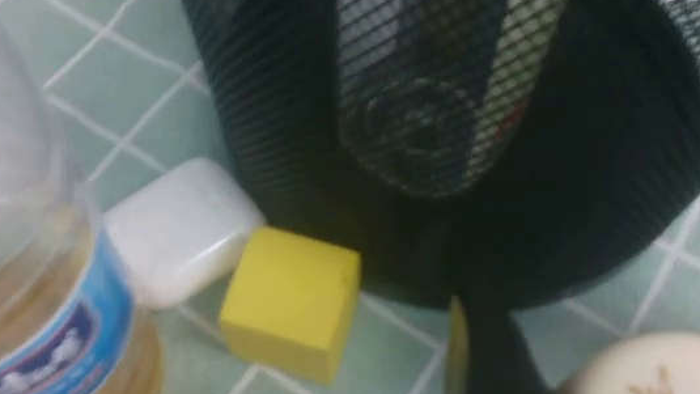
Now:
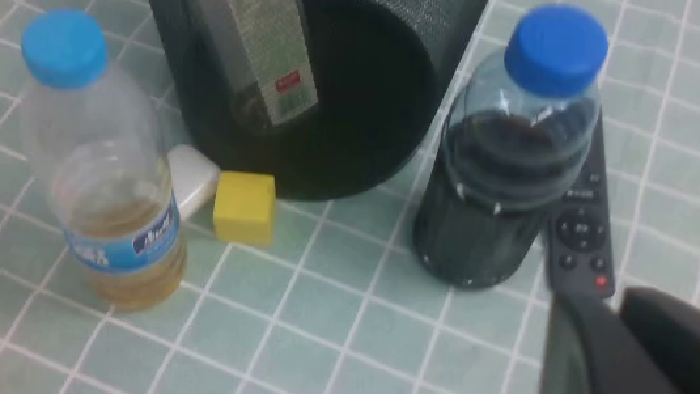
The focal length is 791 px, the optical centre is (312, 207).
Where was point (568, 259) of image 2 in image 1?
out of view
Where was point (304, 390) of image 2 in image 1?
out of view
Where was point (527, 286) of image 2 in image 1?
out of view
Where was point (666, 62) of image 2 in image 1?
out of view
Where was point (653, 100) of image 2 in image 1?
out of view
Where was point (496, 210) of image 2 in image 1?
out of view
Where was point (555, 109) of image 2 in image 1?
out of view
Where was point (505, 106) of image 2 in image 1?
out of view
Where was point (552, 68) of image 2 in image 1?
out of view
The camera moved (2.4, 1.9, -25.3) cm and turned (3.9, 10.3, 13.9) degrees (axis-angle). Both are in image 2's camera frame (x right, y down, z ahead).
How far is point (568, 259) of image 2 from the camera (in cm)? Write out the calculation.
Same point in image 1: out of view, so can't triangulate
Depth ≈ 56.3 cm
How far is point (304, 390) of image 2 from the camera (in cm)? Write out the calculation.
Same point in image 1: out of view, so can't triangulate
Depth ≈ 52.7 cm
